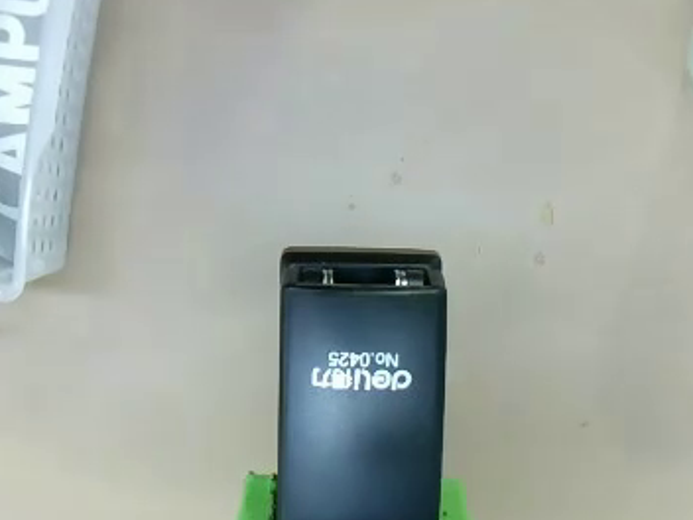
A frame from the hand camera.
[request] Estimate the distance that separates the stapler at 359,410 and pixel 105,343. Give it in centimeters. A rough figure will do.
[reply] 26 cm
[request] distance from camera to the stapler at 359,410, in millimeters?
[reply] 107 mm
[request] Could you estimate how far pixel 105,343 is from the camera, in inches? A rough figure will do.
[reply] 13 in
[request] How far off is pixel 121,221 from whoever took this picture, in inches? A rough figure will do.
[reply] 13 in
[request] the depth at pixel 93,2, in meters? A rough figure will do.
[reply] 0.32 m
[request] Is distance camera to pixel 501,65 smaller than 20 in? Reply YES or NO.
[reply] YES
